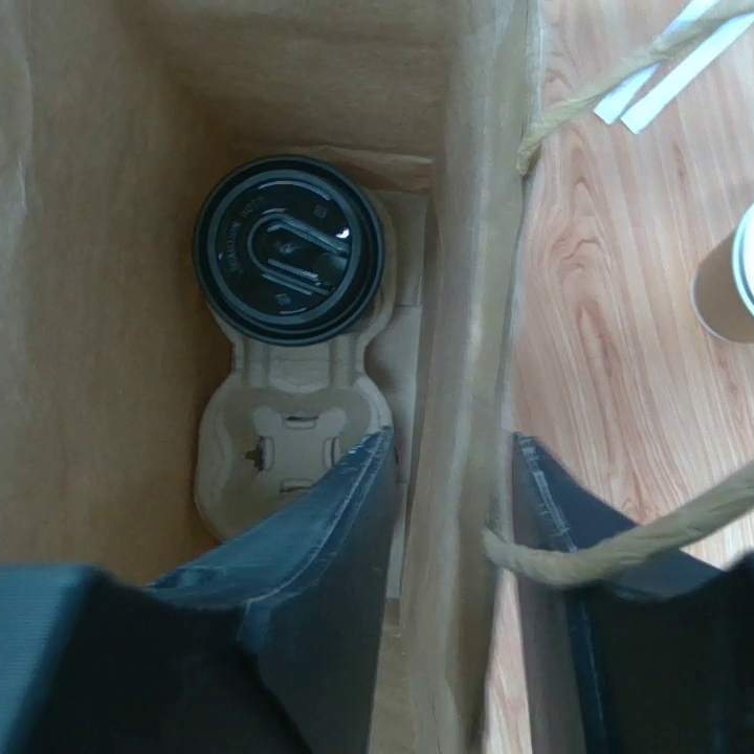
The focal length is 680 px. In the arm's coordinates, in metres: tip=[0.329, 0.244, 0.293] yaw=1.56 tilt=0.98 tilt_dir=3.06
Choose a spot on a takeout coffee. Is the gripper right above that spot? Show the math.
Takeout coffee: pixel (288, 249)
Going straight down, the gripper lands at: (409, 445)
Gap right in the image: about -0.059 m
Gap up in the image: about 0.090 m
Image right, in the arm's axes = (cos(yaw), sin(yaw)) = (cos(1.56), sin(1.56)) = (0.011, 1.000)
Image up, in the arm's axes = (-sin(yaw), cos(yaw)) = (-1.000, 0.011)
Move = gap right * image right + gap up * image up = -0.059 * (0.011, 1.000) + 0.090 * (-1.000, 0.011) = (-0.091, -0.058) m
Target = tip + move = (0.329, 0.244) + (-0.091, -0.058) = (0.238, 0.186) m
Distance to move = sqrt((-0.091)^2 + (-0.058)^2) = 0.108 m
Lined up (within 0.02 m)? 0.108 >= 0.02, so no
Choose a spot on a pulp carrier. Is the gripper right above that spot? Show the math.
Pulp carrier: pixel (293, 431)
Going straight down, the gripper lands at: (409, 445)
Gap right in the image: about -0.065 m
Gap up in the image: about 0.008 m
Image right, in the arm's axes = (cos(yaw), sin(yaw)) = (cos(1.56), sin(1.56)) = (0.011, 1.000)
Image up, in the arm's axes = (-sin(yaw), cos(yaw)) = (-1.000, 0.011)
Move = gap right * image right + gap up * image up = -0.065 * (0.011, 1.000) + 0.008 * (-1.000, 0.011) = (-0.009, -0.065) m
Target = tip + move = (0.329, 0.244) + (-0.009, -0.065) = (0.320, 0.179) m
Distance to move = sqrt((-0.009)^2 + (-0.065)^2) = 0.066 m
Lined up (within 0.02 m)? 0.066 >= 0.02, so no
